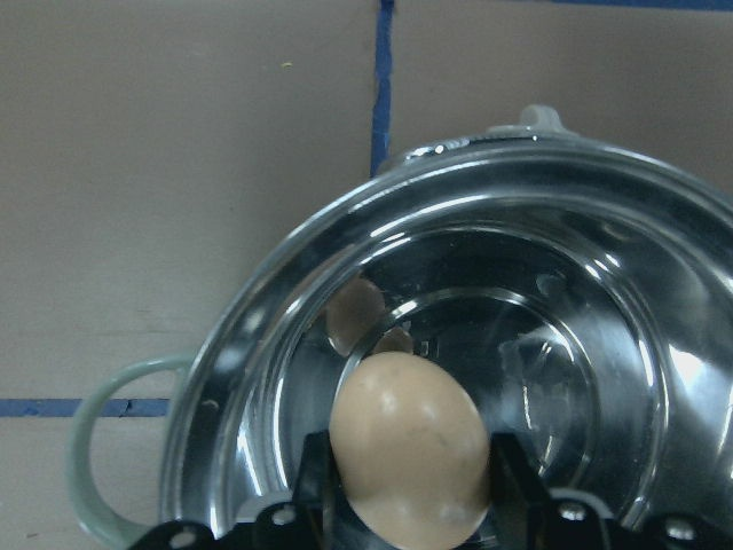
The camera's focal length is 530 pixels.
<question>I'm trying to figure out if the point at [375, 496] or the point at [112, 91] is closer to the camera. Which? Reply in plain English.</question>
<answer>The point at [375, 496], I think.</answer>
